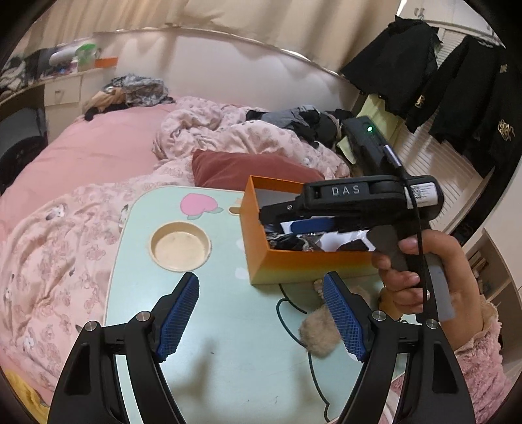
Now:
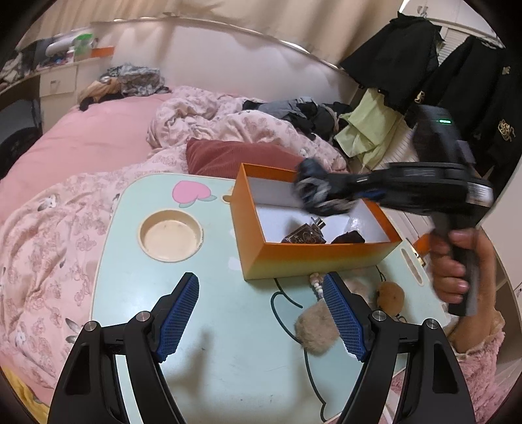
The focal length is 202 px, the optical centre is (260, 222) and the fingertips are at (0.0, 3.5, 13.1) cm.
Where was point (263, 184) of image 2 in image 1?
[270, 195]
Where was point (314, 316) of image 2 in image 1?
[317, 321]
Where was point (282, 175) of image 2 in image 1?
[290, 187]
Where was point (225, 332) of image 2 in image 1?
[232, 336]
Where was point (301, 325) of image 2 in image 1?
[305, 329]
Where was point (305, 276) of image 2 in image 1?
[309, 282]
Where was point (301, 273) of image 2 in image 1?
[305, 279]
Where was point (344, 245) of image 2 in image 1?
[348, 252]
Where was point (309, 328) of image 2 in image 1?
[313, 332]
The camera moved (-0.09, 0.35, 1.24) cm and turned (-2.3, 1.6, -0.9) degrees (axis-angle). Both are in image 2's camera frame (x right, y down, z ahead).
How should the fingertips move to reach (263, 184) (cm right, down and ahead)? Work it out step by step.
Same point in image 1: (270, 195)
Lens distortion: small
With the camera's turn undone = (270, 195) rotated by (2.3, -1.6, 0.9) degrees = (265, 187)
Parallax in y = 187 - 184 = 3 px, too small to triangulate
Estimated depth ~ 27.5 cm
Right of the camera = (x - centre x) * depth / focal length = (263 - 260) * 27.5 / 202 = 0.4 cm
Down from the camera = (y - centre y) * depth / focal length = (184 - 222) * 27.5 / 202 = -5.2 cm
From the fingertips = (right, down, depth) - fingertips = (0.4, -5.2, 27.5) - (0.0, 3.5, 13.1) = (0.4, -8.7, 14.4) cm
Between the fingers? no
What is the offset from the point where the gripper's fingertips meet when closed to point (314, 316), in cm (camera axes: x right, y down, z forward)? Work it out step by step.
Same point in image 1: (317, 321)
Lens distortion: too large to triangulate
Estimated depth ~ 17.8 cm
Right of the camera ~ 5.2 cm
Down from the camera ~ 9.3 cm
From the fingertips = (right, down, depth) - fingertips = (5.2, 9.3, 17.8) - (0.0, 3.5, 13.1) = (5.2, 5.8, 4.7) cm
Between the fingers? no
